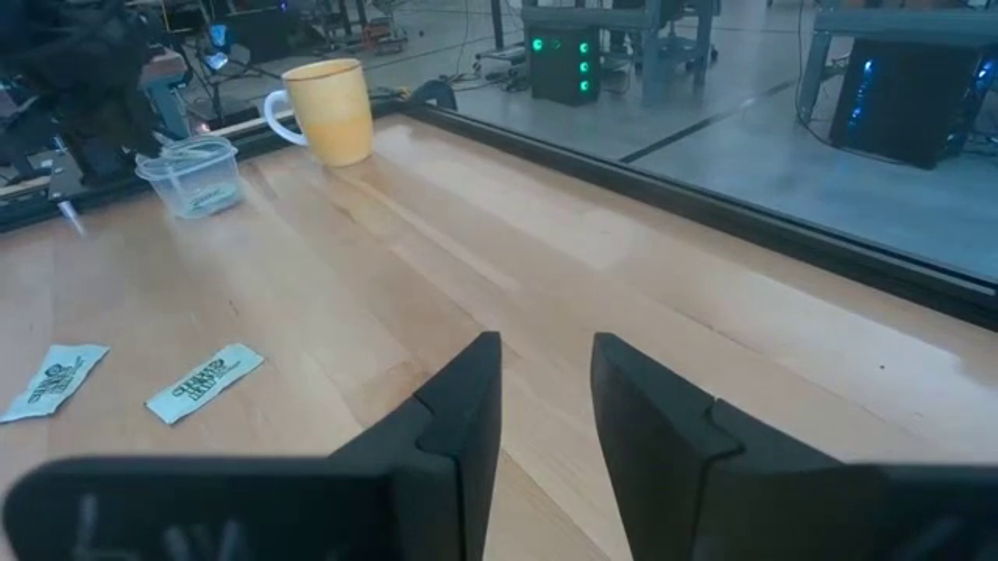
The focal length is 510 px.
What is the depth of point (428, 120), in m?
0.694
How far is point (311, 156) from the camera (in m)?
0.637
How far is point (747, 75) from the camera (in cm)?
329.6
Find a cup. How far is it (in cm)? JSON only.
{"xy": [323, 92], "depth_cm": 53.1}
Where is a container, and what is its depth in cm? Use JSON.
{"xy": [192, 173], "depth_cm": 48.5}
